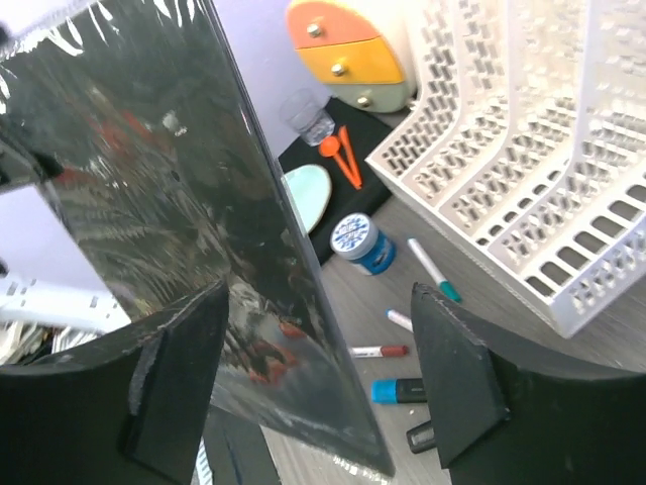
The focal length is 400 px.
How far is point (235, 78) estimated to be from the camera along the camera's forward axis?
14.0cm

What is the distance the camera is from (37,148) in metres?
0.234

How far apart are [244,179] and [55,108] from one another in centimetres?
12.1

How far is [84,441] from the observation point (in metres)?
0.064

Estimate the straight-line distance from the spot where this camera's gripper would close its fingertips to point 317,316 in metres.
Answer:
0.054

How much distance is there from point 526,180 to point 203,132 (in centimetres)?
45.0

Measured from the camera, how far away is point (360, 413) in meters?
0.238

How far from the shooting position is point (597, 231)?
1.355 feet

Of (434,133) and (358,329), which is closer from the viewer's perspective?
(358,329)

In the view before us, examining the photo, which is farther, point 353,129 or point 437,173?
point 353,129

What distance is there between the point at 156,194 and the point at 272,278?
7.5cm

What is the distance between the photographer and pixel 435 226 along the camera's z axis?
0.537 m

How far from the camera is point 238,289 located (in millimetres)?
219

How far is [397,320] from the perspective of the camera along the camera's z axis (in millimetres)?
501

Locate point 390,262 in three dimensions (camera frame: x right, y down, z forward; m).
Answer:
(0.093, 0.029, 0.560)

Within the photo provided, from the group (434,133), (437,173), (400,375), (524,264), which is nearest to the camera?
(524,264)

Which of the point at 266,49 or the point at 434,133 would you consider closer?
the point at 434,133

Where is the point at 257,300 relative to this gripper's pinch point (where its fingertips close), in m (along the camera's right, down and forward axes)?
(-0.033, 0.014, 0.066)

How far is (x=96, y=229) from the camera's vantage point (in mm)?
262

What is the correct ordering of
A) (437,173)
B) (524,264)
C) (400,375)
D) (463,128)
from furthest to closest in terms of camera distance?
1. (437,173)
2. (463,128)
3. (400,375)
4. (524,264)

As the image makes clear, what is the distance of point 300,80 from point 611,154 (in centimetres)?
60.9

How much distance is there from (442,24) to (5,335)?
5.230ft

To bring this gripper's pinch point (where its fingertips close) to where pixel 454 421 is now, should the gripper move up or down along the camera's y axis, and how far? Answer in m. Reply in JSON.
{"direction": "down", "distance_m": 0.028}

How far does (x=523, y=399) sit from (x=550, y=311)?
0.326m

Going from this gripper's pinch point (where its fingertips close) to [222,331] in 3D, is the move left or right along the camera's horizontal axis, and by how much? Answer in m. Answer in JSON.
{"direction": "left", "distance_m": 0.034}

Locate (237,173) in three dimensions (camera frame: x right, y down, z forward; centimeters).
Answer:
(-3.7, -2.9, 16.7)

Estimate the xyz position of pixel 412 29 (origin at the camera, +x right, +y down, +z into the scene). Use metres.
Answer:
(0.109, -0.264, 0.488)
